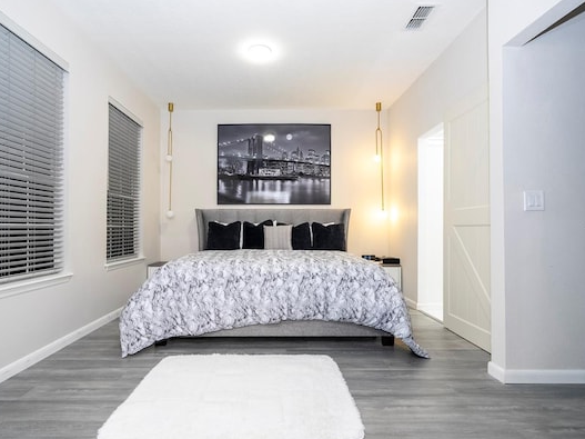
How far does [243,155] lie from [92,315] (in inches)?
114

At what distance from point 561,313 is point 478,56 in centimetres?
204

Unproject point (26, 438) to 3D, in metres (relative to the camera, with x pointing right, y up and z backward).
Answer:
(-1.20, -0.99, -1.62)

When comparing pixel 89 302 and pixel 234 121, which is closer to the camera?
pixel 89 302

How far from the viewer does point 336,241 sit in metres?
4.85

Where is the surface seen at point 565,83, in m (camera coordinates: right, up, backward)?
(1.67, 0.83, -2.45)

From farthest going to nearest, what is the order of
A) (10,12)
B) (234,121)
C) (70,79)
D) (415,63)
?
(234,121), (415,63), (70,79), (10,12)

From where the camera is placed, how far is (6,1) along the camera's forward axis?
232cm

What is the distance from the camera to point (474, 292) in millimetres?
3250

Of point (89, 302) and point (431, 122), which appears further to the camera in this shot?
point (431, 122)

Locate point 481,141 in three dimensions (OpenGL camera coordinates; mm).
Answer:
(1508, 622, -3152)

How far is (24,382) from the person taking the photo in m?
2.19

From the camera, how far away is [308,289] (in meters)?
3.00

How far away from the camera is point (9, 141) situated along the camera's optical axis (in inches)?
92.9

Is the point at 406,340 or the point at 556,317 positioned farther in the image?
the point at 406,340

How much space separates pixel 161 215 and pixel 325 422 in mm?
4138

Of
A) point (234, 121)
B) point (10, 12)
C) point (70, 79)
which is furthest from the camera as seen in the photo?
point (234, 121)

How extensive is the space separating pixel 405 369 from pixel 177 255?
11.9 feet

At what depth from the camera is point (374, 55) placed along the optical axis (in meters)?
3.80

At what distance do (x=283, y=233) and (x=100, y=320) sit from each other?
2312mm

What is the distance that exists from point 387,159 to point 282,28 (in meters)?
2.71

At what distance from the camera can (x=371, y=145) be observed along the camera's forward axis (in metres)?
5.46

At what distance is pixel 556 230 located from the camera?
242cm
